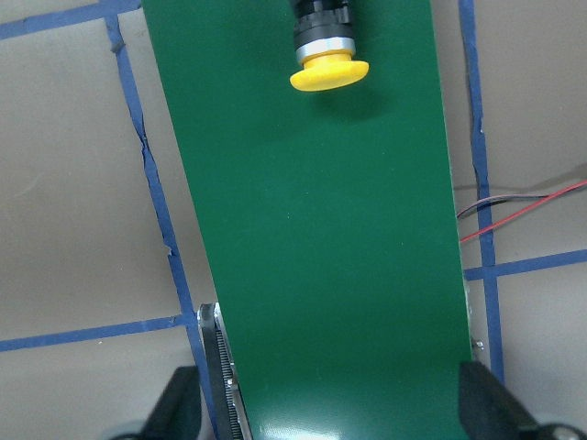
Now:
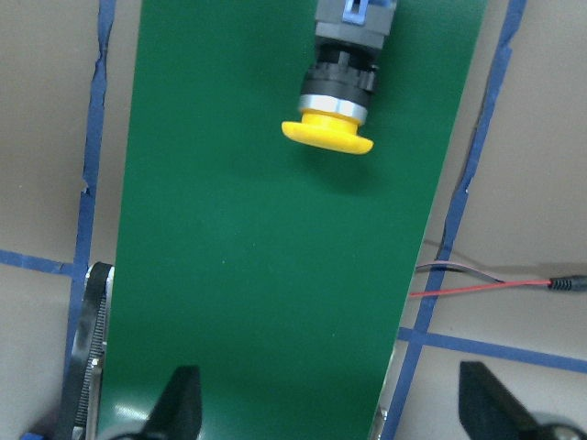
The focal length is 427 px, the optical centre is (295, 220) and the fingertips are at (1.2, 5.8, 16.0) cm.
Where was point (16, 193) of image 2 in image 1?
[120, 275]
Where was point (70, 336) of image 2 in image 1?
[201, 373]
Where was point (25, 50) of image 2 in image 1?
[87, 165]
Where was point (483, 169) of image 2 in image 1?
[488, 106]
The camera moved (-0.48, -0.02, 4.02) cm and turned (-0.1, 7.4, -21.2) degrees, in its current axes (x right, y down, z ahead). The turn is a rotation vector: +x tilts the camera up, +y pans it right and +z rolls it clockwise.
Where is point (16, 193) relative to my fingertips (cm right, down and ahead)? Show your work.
Match in image 1: (120, 275)
Lens distortion: small
With the camera's turn undone = (120, 275) rotated by (0.1, -7.4, 21.2) degrees = (44, 196)
Shift in x = 44 − 16 = 28 px
Pixels from centre = 44 − 295 = -251 px
Depth = (focal length × move right − pixels from centre × move ahead) / shift = (427 × (-0.48) − (-251) × 4.02) / 28 = (-204.96 − (-1009.02)) / 28 = 804.06 / 28 = 28.7 cm
Right of the camera = (x − centre x) × depth / focal length = (16 − 295) × 28.7 / 427 = -18.8 cm
Down from the camera = (y − centre y) × depth / focal length = (193 − 220) × 28.7 / 427 = -1.8 cm
Offset = (right, down, depth) − fingertips = (-18.8, -1.8, 28.7) − (1.2, 5.8, 16.0) = (-20.0, -7.6, 12.7) cm
Between the fingers? no
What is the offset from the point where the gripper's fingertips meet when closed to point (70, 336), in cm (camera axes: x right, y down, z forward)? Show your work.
Match in image 1: (201, 373)
Lens distortion: small
With the camera's turn undone = (201, 373) rotated by (0.1, -7.4, 21.2) degrees = (90, 322)
Shift in x = 90 − 70 = 20 px
Pixels from centre = 90 − 295 = -205 px
Depth = (focal length × move right − pixels from centre × move ahead) / shift = (427 × (-0.48) − (-205) × 4.02) / 20 = (-204.96 − (-824.1)) / 20 = 619.14 / 20 = 31.0 cm
Right of the camera ≈ -16.5 cm
Down from the camera ≈ 8.5 cm
Offset = (right, down, depth) − fingertips = (-16.5, 8.5, 31.0) − (1.2, 5.8, 16.0) = (-17.7, 2.7, 15.0) cm
Between the fingers? no
